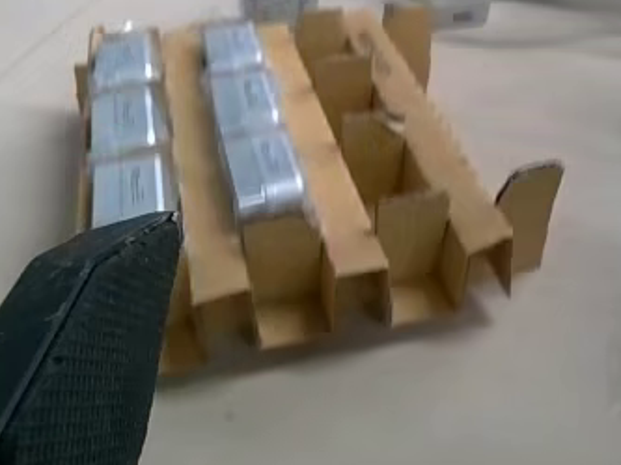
Estimate how far from the lens the surface at <532, 215> is. Report lengths in centimetres. Tell me briefly.
Relative to the camera, the surface at <532, 215> sits at a depth of 25.1 centimetres.
How far does the camera sit from the surface at <125, 206>? Report lengths in centimetres. Tell me briefly.
The depth of the surface at <125, 206> is 23.9 centimetres.
Is the camera closer to the surface at <442, 269> than to the surface at <107, 430>? (Y/N)
N
Looking at this photo, what's the depth of the surface at <273, 316>? Report lengths in centimetres. Tell me briefly.
The estimated depth of the surface at <273, 316> from the camera is 24.9 centimetres.
Tell me the distance between the surface at <125, 206> and the surface at <442, 269>. Report lengths in centimetres. Tell me briefly.
The distance of the surface at <125, 206> from the surface at <442, 269> is about 10.7 centimetres.
Not the pixel distance, the real one: how far is the surface at <532, 215> from the surface at <478, 307>? Report lengths in centimetres. Tell me briefly.
Between the surface at <532, 215> and the surface at <478, 307>, the distance is 3.7 centimetres.
What's the straight distance from the surface at <107, 430> over to the surface at <273, 316>? Report lengths in centimetres. Tell me briefly.
Measured point to point, the surface at <107, 430> and the surface at <273, 316> are 17.1 centimetres apart.
